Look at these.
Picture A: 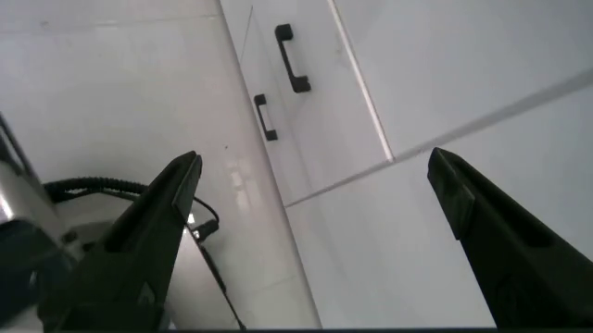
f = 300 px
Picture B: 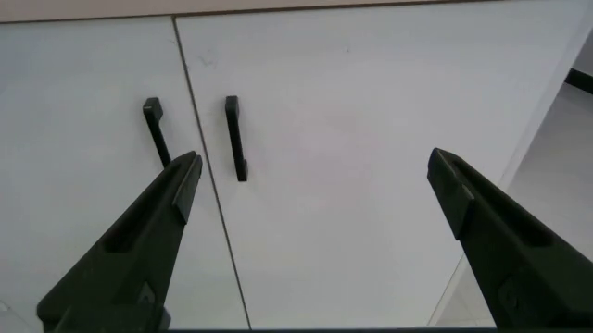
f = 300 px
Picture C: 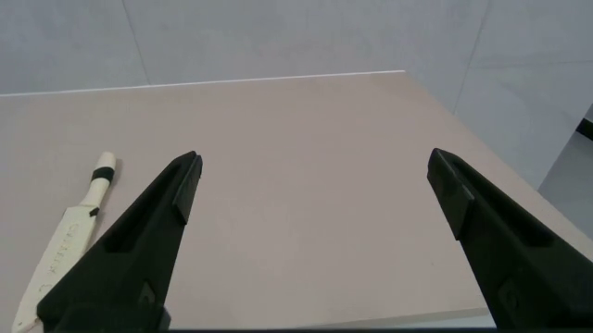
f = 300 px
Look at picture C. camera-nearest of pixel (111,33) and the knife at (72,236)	the knife at (72,236)
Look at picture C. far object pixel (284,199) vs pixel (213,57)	pixel (213,57)
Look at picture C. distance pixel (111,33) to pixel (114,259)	73.1 centimeters
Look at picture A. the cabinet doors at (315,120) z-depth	44.1 centimeters
